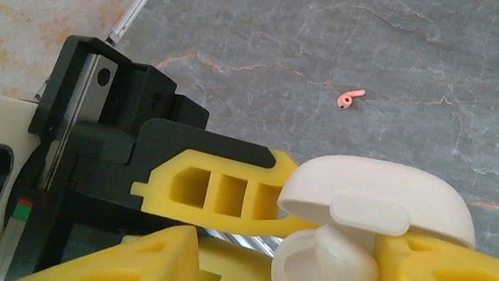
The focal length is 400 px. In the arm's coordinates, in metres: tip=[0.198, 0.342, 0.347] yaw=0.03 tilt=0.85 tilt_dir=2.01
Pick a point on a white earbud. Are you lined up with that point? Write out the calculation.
White earbud: pixel (326, 266)
Spot straight below the gripper: (298, 242)
Gap right in the picture ≈ 0.009 m
Gap up in the picture ≈ -0.005 m
Picture right, in the arm's axes = (cos(yaw), sin(yaw)) = (cos(0.03), sin(0.03)) = (1.000, 0.030)
Picture up, in the arm's axes = (-sin(yaw), cos(yaw)) = (-0.030, 1.000)
Move = gap right × picture right + gap up × picture up = 0.009 × (1.000, 0.030) + (-0.005) × (-0.030, 1.000) = (0.009, -0.005) m
New position = tip + move = (0.198, 0.342) + (0.009, -0.005) = (0.207, 0.337) m
Length of the move = √(0.009² + (-0.005)²) = 0.010 m
Lined up (within 0.02 m)? 0.010 < 0.02, so yes
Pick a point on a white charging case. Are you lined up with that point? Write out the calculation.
White charging case: pixel (377, 205)
Spot straight below the gripper: (298, 242)
Gap right in the picture ≈ 0.022 m
Gap up in the picture ≈ 0.008 m
Picture right, in the arm's axes = (cos(yaw), sin(yaw)) = (cos(0.03), sin(0.03)) = (1.000, 0.030)
Picture up, in the arm's axes = (-sin(yaw), cos(yaw)) = (-0.030, 1.000)
Move = gap right × picture right + gap up × picture up = 0.022 × (1.000, 0.030) + 0.008 × (-0.030, 1.000) = (0.022, 0.009) m
New position = tip + move = (0.198, 0.342) + (0.022, 0.009) = (0.220, 0.351) m
Length of the move = √(0.022² + 0.009²) = 0.024 m
Lined up (within 0.02 m)? 0.024 ≥ 0.02, so no
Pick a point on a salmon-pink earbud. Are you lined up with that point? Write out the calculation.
Salmon-pink earbud: pixel (350, 98)
Spot straight below the gripper: (298, 242)
Gap right in the picture ≈ -0.064 m, ignoring height (the point only appears right of the landing spot because of the viewpoint)
Gap up in the picture ≈ 0.134 m
Picture right, in the arm's axes = (cos(yaw), sin(yaw)) = (cos(0.03), sin(0.03)) = (1.000, 0.030)
Picture up, in the arm's axes = (-sin(yaw), cos(yaw)) = (-0.030, 1.000)
Move = gap right × picture right + gap up × picture up = -0.064 × (1.000, 0.030) + 0.134 × (-0.030, 1.000) = (-0.068, 0.132) m
New position = tip + move = (0.198, 0.342) + (-0.068, 0.132) = (0.130, 0.474) m
Length of the move = √((-0.068)² + 0.132²) = 0.148 m
Lined up (within 0.02 m)? 0.148 ≥ 0.02, so no
